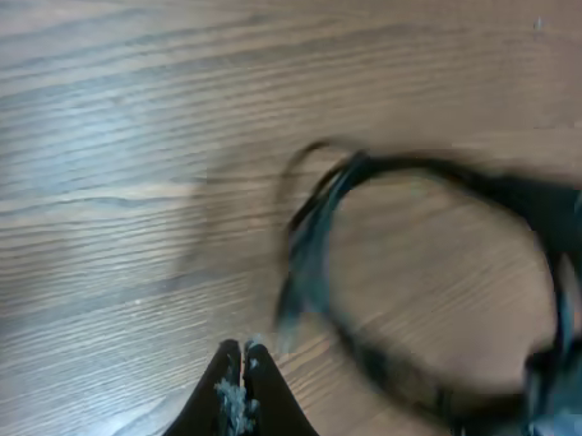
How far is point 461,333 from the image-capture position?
0.525 metres

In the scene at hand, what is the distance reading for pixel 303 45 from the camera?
1.158 ft

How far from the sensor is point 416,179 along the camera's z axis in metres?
0.452

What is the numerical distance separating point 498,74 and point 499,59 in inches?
0.71

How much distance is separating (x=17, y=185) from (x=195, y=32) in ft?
0.535

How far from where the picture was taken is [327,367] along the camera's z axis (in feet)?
1.320

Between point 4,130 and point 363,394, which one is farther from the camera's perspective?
point 363,394

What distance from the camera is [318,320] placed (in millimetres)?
390

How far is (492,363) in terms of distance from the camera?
571mm

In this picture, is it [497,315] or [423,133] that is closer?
[423,133]

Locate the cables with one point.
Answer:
[312,251]

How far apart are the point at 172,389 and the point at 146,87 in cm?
22.6

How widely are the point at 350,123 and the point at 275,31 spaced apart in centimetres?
10.8

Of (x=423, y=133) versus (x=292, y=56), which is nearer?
(x=292, y=56)

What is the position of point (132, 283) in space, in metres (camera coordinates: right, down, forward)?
(-0.114, 0.047, 0.286)

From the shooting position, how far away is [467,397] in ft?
1.789

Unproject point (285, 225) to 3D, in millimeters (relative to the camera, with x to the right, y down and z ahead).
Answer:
(-6, 6, 359)

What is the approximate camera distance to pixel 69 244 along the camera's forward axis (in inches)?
10.21
